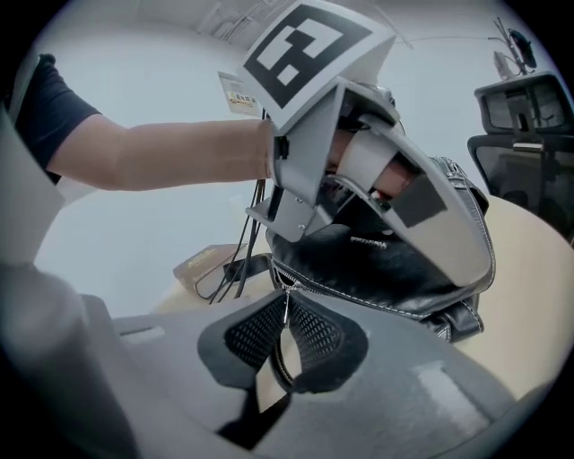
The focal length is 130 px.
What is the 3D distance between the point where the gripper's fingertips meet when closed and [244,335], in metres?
0.059

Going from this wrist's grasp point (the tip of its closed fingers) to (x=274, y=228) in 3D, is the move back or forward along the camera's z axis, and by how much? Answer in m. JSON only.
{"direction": "forward", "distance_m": 0.024}

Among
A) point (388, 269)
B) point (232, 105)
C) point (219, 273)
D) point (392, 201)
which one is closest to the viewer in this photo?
point (392, 201)

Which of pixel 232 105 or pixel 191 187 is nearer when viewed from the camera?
pixel 191 187

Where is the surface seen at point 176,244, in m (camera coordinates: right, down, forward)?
(-0.650, 0.109, 0.657)

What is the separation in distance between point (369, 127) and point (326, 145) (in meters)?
0.028

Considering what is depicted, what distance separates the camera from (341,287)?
0.330ft

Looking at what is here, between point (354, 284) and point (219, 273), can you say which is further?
point (219, 273)

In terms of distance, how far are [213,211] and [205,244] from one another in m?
0.235

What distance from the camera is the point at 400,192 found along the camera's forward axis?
0.065 m

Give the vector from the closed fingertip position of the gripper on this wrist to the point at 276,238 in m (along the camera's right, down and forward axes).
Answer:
(-0.006, -0.037, 0.058)

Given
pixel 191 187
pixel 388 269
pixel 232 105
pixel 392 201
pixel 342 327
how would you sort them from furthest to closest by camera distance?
1. pixel 232 105
2. pixel 191 187
3. pixel 388 269
4. pixel 392 201
5. pixel 342 327

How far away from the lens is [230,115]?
0.865 meters

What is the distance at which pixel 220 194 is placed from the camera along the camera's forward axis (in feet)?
3.011

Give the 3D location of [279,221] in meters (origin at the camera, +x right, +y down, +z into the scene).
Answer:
(-0.008, -0.004, 0.126)

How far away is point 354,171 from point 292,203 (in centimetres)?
5.5

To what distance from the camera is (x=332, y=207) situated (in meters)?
0.116

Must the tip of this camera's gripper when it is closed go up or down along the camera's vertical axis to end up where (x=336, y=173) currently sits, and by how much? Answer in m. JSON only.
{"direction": "up", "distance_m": 0.091}

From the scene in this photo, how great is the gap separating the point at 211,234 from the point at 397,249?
0.961 metres

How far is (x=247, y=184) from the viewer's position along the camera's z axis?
1.112m

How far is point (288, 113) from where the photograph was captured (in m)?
0.066

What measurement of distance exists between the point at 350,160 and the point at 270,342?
4.80 inches

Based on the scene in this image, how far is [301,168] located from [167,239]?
88.6 cm

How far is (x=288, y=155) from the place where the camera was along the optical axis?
0.084 m

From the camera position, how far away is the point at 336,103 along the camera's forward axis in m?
0.051

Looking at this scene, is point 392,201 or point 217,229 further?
point 217,229

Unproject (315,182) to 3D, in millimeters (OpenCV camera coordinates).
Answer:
(17, -26, 78)
